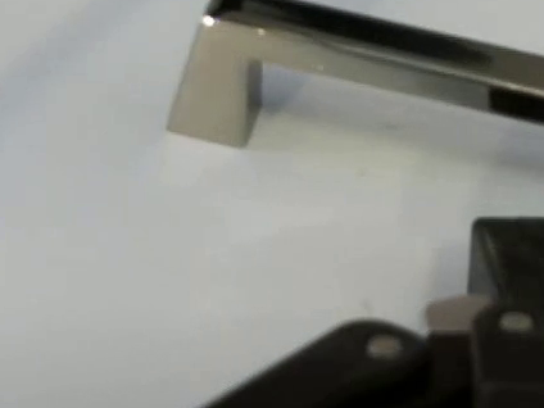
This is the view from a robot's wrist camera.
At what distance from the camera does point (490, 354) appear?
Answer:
Approx. 0.118 m
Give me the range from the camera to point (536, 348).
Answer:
Approx. 0.119 m
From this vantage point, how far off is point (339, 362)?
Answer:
Approx. 0.117 m
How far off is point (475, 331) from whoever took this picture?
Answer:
Approx. 0.125 m
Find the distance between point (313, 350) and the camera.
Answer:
Approx. 0.119 m
